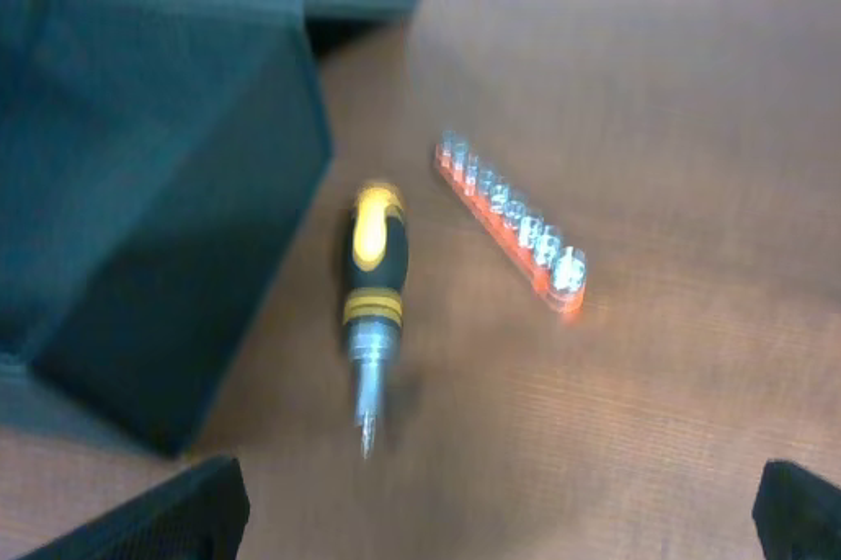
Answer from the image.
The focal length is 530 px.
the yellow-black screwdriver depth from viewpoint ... 0.23 metres
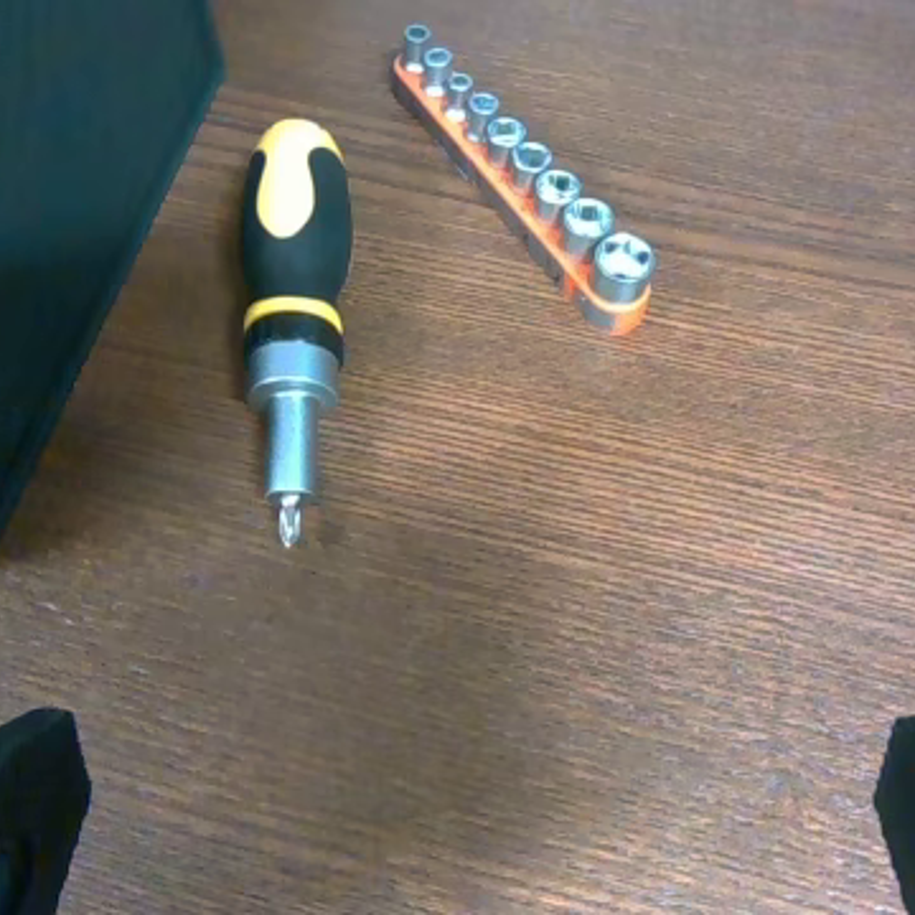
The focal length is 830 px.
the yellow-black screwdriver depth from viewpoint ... 0.21 metres
